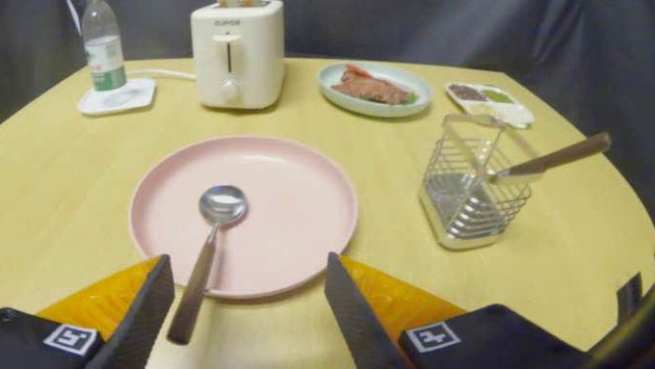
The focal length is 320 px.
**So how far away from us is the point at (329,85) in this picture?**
21.1 in

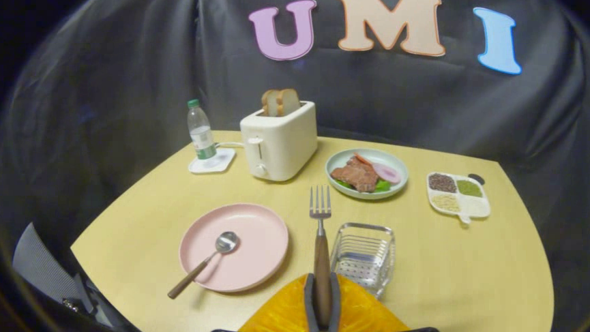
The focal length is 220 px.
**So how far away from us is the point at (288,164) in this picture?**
20.7 in

